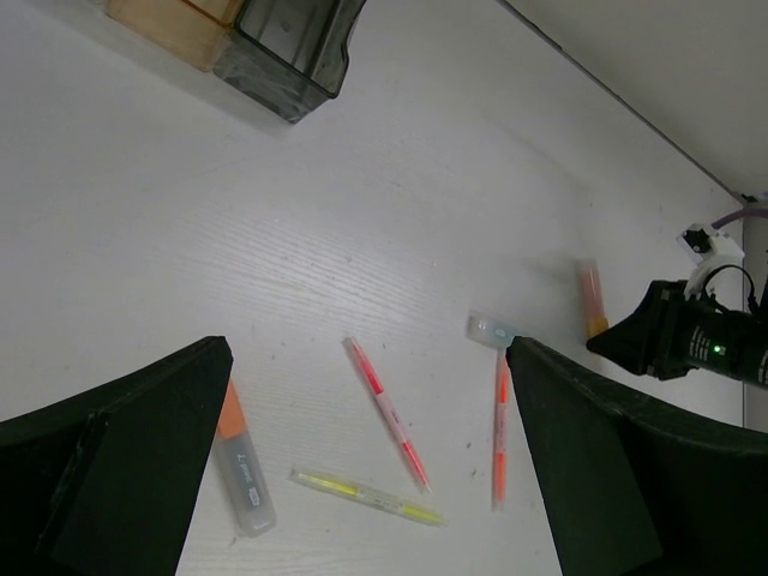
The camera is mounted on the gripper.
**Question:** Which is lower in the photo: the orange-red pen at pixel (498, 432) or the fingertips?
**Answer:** the orange-red pen at pixel (498, 432)

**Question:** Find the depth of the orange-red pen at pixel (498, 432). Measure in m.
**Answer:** 0.461 meters

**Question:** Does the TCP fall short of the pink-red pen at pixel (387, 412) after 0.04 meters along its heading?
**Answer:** yes

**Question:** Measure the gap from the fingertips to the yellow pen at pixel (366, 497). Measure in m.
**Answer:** 0.276 meters

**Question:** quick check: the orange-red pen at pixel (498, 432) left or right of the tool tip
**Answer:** right

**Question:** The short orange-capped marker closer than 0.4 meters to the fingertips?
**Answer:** yes

